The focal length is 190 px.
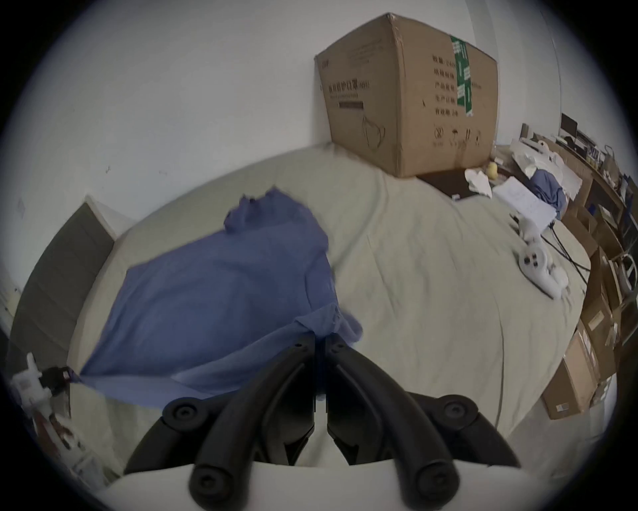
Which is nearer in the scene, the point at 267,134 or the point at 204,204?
the point at 204,204

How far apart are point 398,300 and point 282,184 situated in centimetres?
49.3

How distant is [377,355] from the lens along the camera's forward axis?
20.4 cm

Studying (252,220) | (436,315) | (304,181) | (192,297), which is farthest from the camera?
(304,181)

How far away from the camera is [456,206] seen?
0.37 m

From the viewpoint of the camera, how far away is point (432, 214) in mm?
362

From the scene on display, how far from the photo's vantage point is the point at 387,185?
1.559 feet

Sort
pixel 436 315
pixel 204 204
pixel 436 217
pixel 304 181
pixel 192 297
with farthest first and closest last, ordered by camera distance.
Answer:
pixel 204 204, pixel 304 181, pixel 436 217, pixel 192 297, pixel 436 315

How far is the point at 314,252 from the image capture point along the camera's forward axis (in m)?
0.33

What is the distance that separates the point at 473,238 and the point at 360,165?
442mm

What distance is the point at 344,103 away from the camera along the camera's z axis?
59.0 centimetres

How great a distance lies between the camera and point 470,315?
0.21m

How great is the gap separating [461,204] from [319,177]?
16.38 inches

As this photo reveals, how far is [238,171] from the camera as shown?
799 mm

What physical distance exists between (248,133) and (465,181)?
0.94 meters

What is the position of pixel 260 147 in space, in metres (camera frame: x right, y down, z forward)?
(-0.294, -0.549, 0.835)

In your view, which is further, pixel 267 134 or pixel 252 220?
pixel 267 134

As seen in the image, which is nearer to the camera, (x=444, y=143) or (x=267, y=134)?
(x=444, y=143)

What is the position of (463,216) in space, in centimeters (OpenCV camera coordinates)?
(32.9, -8.9, 34.3)

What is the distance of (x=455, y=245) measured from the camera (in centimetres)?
29.5

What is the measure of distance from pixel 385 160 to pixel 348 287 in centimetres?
45.9

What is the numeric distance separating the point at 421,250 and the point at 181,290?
1.510ft

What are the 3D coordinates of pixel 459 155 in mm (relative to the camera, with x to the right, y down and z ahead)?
(488, -349, 475)
